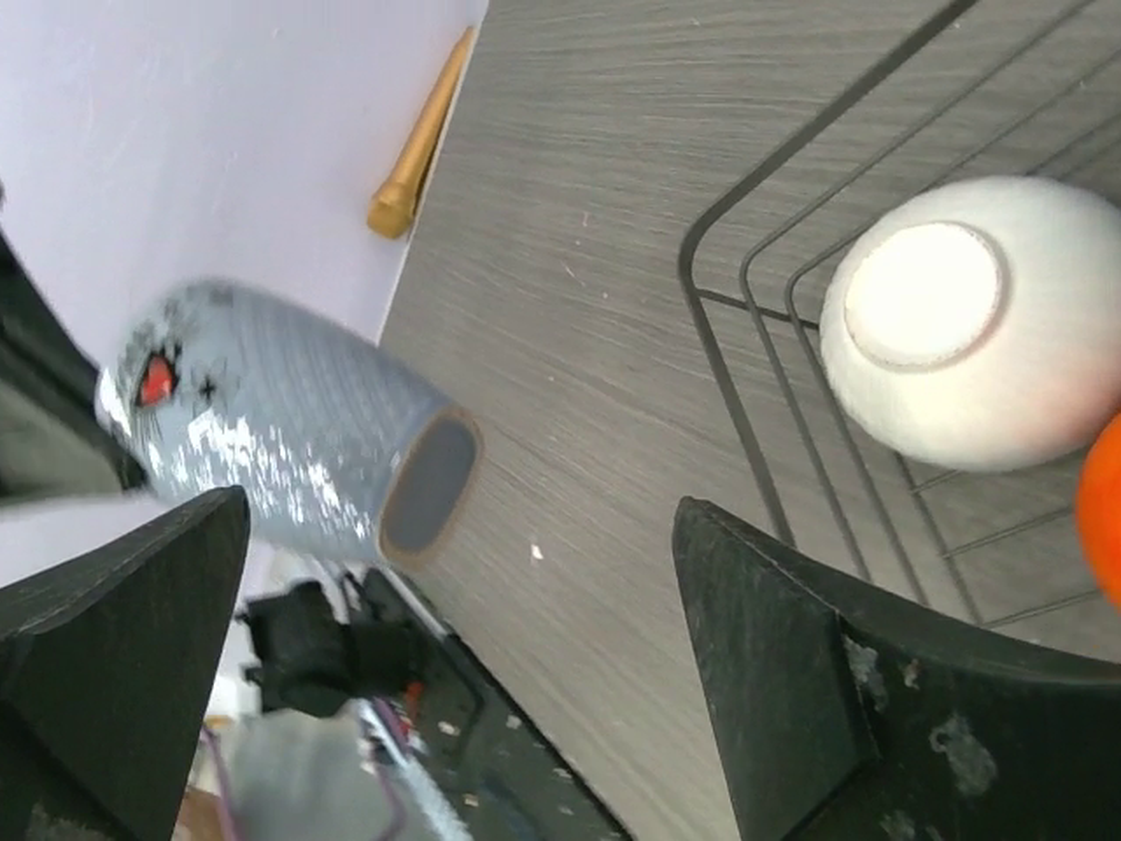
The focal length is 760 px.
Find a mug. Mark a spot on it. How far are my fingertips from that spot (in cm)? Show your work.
Where the fingertips would meet: pixel (454, 509), depth ≈ 14.9 cm
Mug: pixel (282, 438), depth ≈ 18.0 cm
Ahead = object depth − fingertip depth = 18.0 − 14.9 = 3.1 cm
Right of the fingertips ≈ -4.1 cm
Down from the fingertips ≈ -1.3 cm
Total distance = √(ahead² + right² + down²) = √(3.1² + (-4.1)² + (-1.3)²) = 5.3 cm
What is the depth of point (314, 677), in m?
0.548
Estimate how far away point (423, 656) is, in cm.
62.7
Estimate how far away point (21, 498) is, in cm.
22.4
